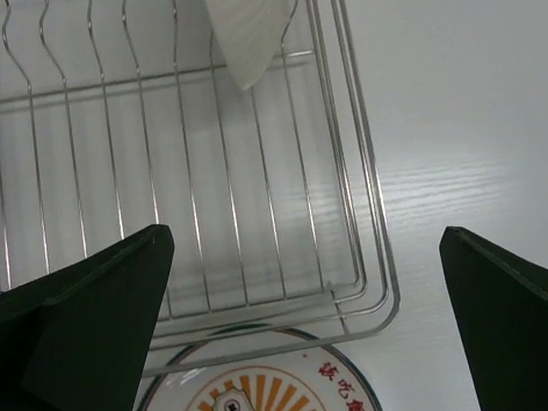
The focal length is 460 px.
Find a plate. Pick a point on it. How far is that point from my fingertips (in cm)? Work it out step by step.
Where the fingertips would meet: at (301, 237), depth ≈ 14.9 cm
Plate: at (308, 396), depth ≈ 35.9 cm
Ahead = object depth - fingertip depth = 35.9 - 14.9 = 21.0 cm
Right of the fingertips ≈ 0.1 cm
Down from the fingertips ≈ 15.7 cm
Straight-line distance = sqrt(ahead^2 + right^2 + down^2) = sqrt(21.0^2 + 0.1^2 + 15.7^2) = 26.2 cm
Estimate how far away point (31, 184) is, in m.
0.381
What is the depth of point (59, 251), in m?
0.375
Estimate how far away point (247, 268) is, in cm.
37.6
